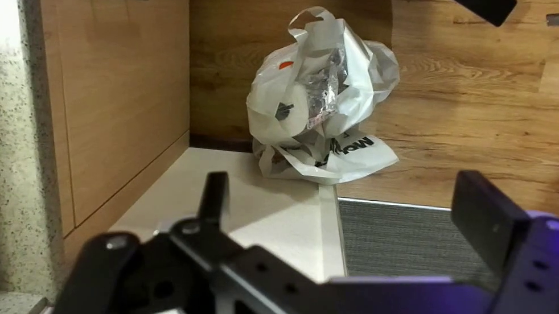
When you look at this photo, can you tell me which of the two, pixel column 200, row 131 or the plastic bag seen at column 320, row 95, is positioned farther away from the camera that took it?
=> Pixel column 200, row 131
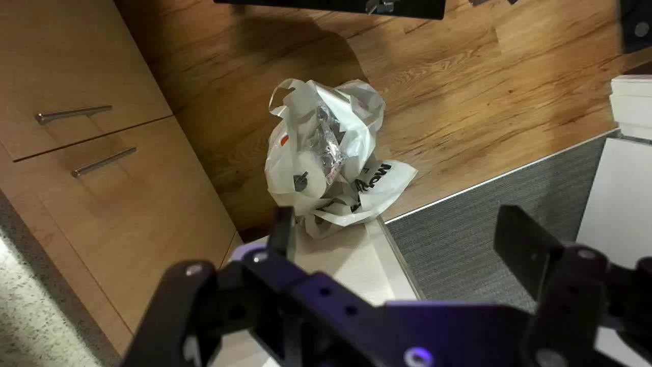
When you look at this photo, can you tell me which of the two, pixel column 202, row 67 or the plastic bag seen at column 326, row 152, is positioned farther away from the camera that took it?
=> Pixel column 202, row 67
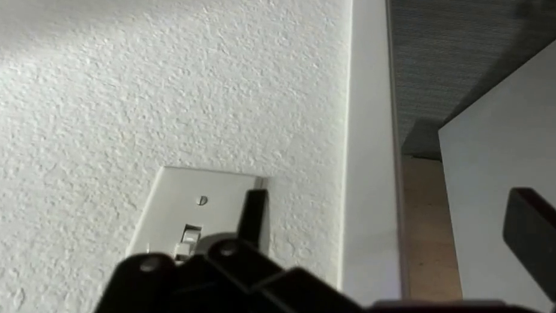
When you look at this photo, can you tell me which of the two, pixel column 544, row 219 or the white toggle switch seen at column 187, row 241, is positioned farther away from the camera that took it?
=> The white toggle switch seen at column 187, row 241
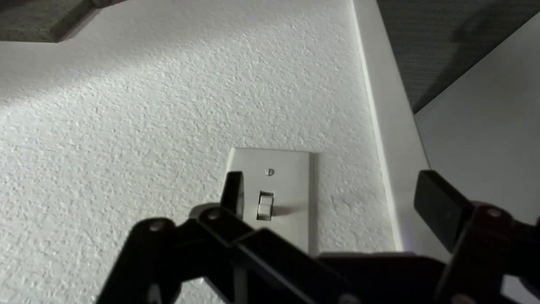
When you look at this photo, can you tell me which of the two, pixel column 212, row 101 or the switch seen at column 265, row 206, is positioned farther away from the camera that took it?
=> Pixel column 212, row 101
